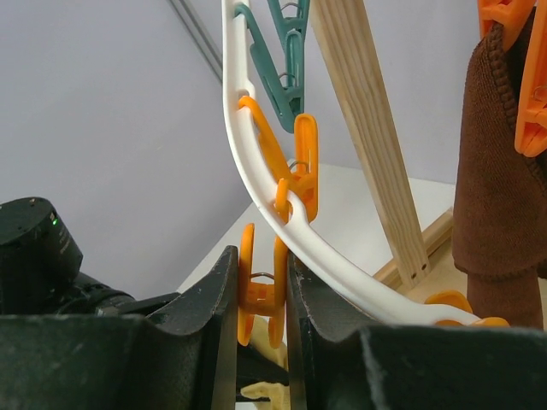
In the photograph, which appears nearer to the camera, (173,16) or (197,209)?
(173,16)

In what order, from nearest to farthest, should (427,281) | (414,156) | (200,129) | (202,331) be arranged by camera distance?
(202,331) < (427,281) < (414,156) < (200,129)

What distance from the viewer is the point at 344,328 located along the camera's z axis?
0.07m

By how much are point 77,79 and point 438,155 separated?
68.4 cm

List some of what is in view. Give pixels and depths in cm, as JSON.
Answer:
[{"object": "orange clip", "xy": [256, 294], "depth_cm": 12.3}]

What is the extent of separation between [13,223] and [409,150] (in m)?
0.61

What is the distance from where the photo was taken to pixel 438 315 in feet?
0.30

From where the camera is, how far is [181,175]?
2.650ft

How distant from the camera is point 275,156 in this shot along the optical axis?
0.432ft

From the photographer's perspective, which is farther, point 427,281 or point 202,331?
point 427,281

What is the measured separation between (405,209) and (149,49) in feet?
1.99

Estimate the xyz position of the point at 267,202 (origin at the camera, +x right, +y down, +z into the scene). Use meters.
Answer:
(-0.002, -0.002, 0.116)

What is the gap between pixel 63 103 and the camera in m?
0.62

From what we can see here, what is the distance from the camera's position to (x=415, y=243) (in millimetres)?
467

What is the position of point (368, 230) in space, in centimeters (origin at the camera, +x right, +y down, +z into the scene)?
(18.3, 4.3, 64.2)

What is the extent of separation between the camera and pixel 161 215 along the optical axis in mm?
797

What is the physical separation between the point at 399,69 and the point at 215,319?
542 mm

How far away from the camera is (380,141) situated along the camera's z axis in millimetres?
362
